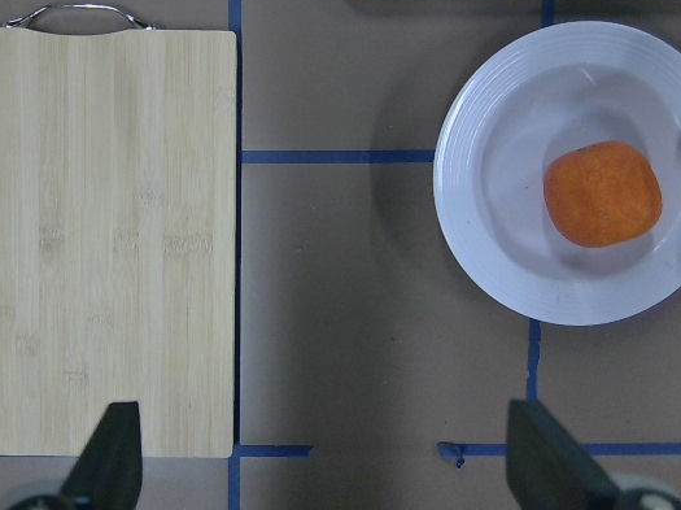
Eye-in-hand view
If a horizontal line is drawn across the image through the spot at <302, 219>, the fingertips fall below it.
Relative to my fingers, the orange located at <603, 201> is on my right.
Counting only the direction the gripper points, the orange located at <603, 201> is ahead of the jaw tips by 24.4 cm.
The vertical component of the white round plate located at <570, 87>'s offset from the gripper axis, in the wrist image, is 11.1 cm up.
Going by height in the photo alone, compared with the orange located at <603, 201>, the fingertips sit lower.
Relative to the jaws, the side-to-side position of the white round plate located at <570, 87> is 20.9 cm to the right.
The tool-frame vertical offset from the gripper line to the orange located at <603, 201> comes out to 3.1 cm up.
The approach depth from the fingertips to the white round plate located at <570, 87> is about 29.7 cm.
